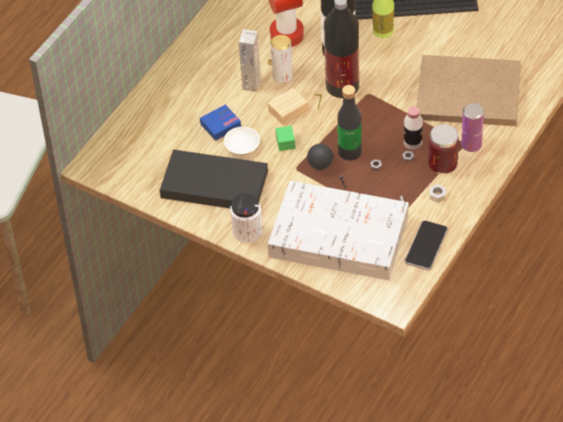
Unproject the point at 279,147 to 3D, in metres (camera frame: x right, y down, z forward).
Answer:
(-0.006, -0.161, 5.124)

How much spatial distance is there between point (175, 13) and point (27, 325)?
1.085m

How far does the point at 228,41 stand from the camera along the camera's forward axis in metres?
5.388

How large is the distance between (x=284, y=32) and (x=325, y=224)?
0.670m

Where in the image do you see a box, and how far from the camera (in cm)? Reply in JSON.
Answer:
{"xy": [468, 86], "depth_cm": 521.9}

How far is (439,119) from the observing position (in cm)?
517.2

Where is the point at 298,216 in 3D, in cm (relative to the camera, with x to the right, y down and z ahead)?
(4.2, 1.4, 493.2)

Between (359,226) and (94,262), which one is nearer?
(359,226)

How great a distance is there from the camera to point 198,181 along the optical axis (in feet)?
16.537

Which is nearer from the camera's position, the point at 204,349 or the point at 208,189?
the point at 208,189

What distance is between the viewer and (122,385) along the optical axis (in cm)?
569.5

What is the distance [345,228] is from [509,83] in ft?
2.134

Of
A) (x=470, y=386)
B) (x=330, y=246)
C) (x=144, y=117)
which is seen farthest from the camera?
(x=470, y=386)

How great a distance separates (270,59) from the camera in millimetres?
5330

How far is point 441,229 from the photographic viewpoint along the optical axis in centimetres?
494.9

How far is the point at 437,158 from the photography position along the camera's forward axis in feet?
16.476

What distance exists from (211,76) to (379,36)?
46.0 cm

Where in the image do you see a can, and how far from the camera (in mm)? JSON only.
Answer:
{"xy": [472, 127], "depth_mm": 5034}

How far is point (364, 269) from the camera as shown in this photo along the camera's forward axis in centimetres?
485.6
